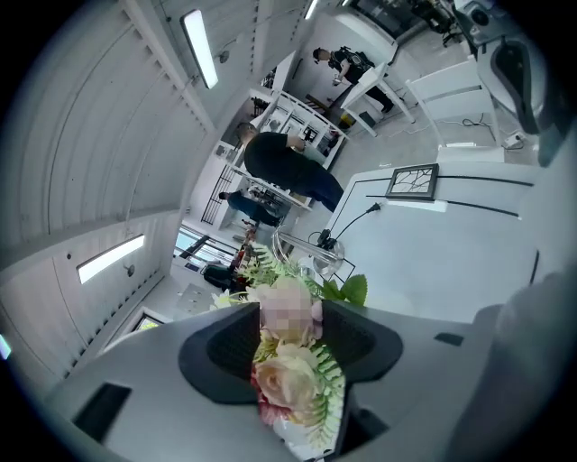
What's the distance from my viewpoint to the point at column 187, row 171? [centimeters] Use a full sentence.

From the lens, the point at column 187, row 171 is about 243.0 cm away.

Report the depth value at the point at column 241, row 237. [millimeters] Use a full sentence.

From where the picture was taken, the point at column 241, row 237 is about 5973 mm away.

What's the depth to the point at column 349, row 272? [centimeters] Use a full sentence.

From where the picture was taken, the point at column 349, row 272 is about 41.6 cm away.

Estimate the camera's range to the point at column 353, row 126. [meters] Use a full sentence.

The camera is separated from the point at column 353, row 126 by 2.541 m.

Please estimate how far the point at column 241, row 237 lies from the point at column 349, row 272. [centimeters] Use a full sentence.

A string stretched from the point at column 241, row 237 to the point at column 349, row 272 would measure 607.4 cm.

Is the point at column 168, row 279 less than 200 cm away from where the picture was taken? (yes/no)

No

